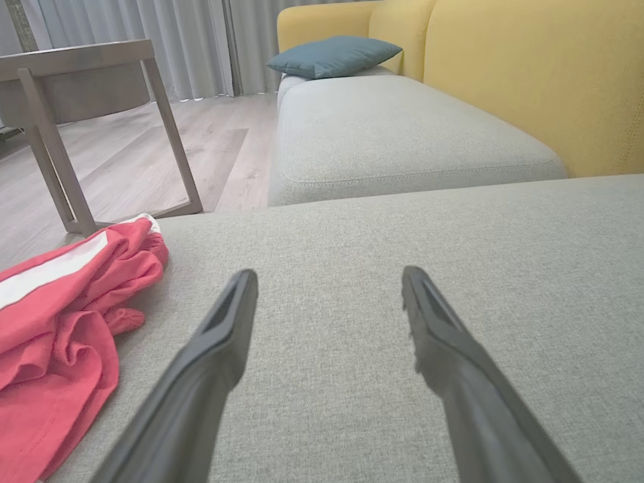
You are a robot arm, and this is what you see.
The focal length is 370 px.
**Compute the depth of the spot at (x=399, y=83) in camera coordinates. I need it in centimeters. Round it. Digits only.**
132

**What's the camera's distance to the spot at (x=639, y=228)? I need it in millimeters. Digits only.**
343

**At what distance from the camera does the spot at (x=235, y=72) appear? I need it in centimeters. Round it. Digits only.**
351

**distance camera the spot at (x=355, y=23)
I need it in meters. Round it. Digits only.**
2.57

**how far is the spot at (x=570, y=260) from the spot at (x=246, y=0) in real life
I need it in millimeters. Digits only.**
3735

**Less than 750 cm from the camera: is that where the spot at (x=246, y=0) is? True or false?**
true

